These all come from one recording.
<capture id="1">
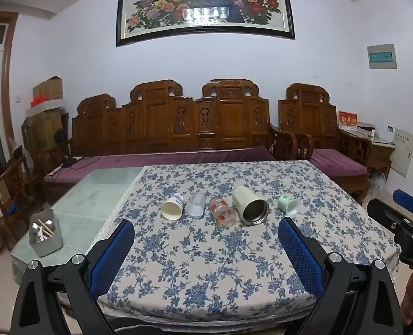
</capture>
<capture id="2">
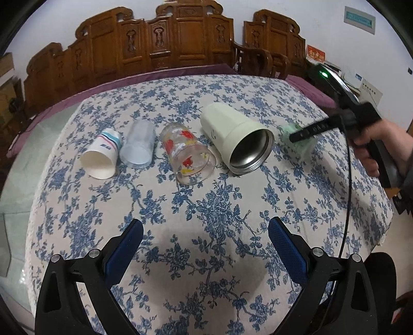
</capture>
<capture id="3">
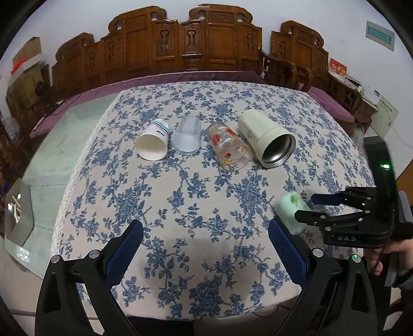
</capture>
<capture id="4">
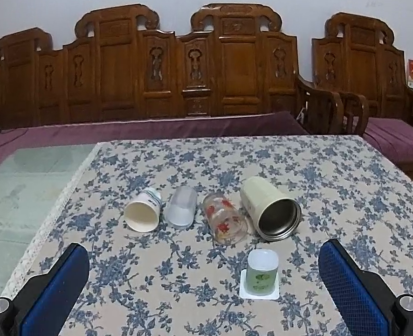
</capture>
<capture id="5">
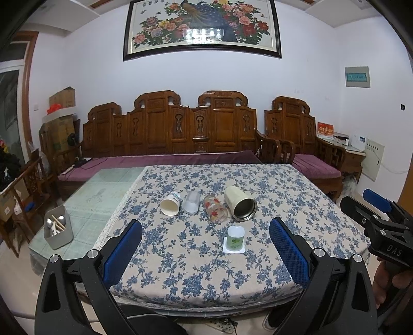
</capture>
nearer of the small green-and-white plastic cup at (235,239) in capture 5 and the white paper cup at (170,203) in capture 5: The small green-and-white plastic cup.
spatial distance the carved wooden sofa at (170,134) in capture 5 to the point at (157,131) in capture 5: 0.149 m.
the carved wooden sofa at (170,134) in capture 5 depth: 1.598 m.
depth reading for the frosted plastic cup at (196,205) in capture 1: 0.581 m.
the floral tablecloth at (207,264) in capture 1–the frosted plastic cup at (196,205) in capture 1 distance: 0.213 m.
